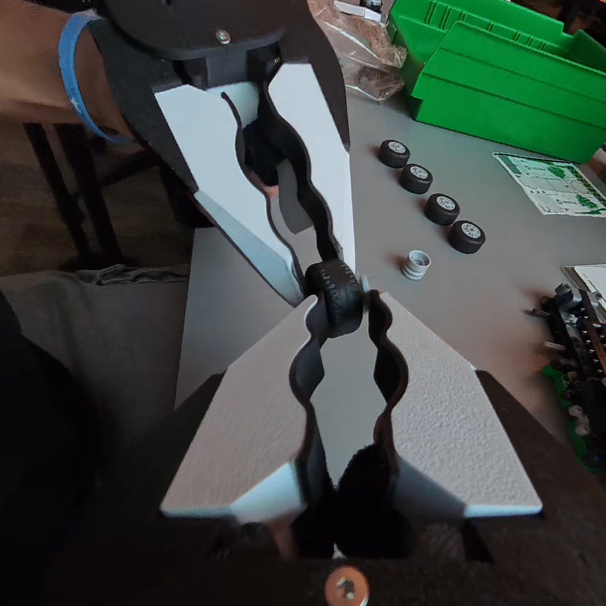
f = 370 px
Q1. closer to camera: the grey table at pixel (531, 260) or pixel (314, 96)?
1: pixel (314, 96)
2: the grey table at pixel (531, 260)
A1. 1

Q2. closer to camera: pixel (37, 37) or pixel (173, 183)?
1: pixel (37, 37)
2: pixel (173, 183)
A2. 2

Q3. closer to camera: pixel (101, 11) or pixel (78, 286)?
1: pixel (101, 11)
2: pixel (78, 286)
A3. 1

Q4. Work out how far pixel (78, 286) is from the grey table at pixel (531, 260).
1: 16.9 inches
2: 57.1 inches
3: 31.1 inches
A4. 1

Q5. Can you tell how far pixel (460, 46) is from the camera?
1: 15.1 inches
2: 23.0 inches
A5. 1

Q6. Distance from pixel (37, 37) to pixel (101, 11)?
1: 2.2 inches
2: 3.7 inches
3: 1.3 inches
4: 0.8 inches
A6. 2

